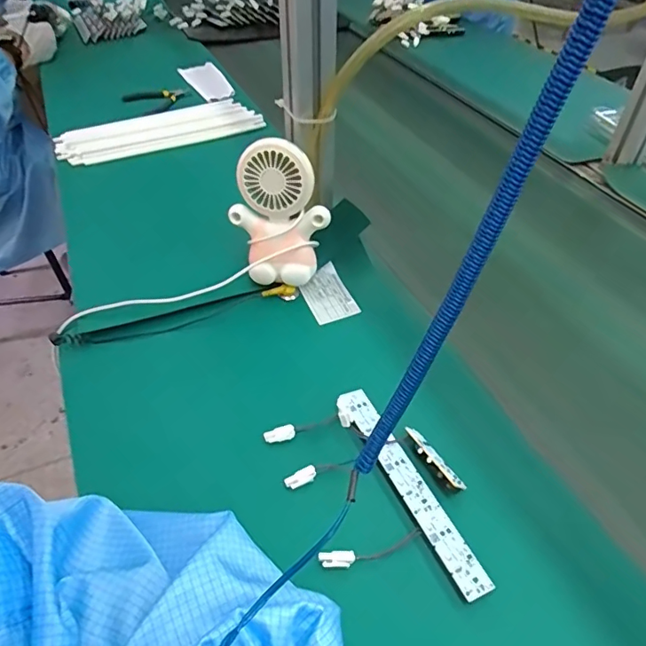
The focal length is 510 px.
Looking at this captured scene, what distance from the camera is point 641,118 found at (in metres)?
0.755

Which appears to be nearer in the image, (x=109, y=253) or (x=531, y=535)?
(x=531, y=535)

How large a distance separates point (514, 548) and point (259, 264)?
37.8 centimetres

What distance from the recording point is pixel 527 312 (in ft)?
1.671

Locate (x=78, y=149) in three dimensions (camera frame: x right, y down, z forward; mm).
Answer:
(-409, -290, 859)

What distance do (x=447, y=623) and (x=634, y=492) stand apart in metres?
0.207

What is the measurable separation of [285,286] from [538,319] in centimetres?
26.9

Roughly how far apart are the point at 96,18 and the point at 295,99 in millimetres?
1253

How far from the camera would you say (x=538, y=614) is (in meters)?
0.456

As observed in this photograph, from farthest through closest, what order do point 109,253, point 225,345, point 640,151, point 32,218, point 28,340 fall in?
point 28,340 > point 32,218 > point 109,253 > point 640,151 > point 225,345

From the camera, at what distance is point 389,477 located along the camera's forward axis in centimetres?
41.8

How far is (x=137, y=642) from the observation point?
0.289m

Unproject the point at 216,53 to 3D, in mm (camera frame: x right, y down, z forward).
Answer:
(-273, -687, 1310)

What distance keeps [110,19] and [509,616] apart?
1.591m

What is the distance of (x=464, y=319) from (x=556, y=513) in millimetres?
199

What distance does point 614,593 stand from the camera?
441 millimetres

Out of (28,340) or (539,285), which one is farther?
(28,340)

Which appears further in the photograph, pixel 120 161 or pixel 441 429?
pixel 120 161

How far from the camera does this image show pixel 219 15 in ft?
4.704

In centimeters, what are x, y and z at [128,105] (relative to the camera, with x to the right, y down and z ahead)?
(-39.5, -44.2, 104.3)

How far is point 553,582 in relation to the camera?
1.517 ft

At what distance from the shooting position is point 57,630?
273mm

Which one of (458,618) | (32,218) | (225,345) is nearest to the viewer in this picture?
(458,618)
